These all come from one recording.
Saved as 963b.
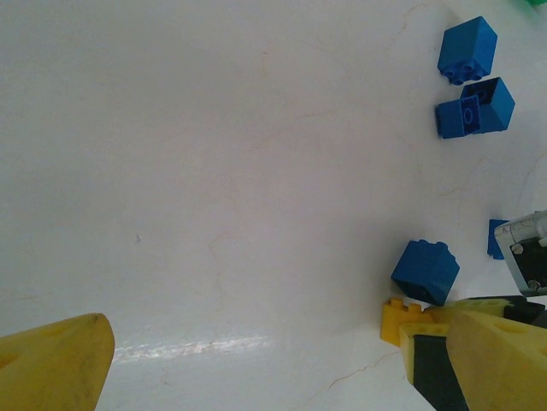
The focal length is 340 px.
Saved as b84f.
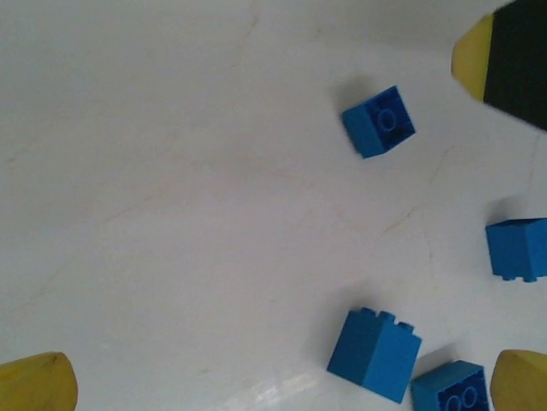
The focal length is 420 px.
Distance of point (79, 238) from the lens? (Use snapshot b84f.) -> around 18.5cm
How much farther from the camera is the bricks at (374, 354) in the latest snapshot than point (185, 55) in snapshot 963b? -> 4.3cm
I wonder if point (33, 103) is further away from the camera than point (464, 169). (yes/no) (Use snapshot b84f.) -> no
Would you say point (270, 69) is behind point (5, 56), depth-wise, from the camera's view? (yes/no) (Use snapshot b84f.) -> yes
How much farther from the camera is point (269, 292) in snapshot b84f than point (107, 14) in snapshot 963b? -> 7.2cm
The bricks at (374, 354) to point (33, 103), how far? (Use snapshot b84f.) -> around 20.4cm
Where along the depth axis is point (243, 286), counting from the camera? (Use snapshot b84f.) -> around 22.0cm
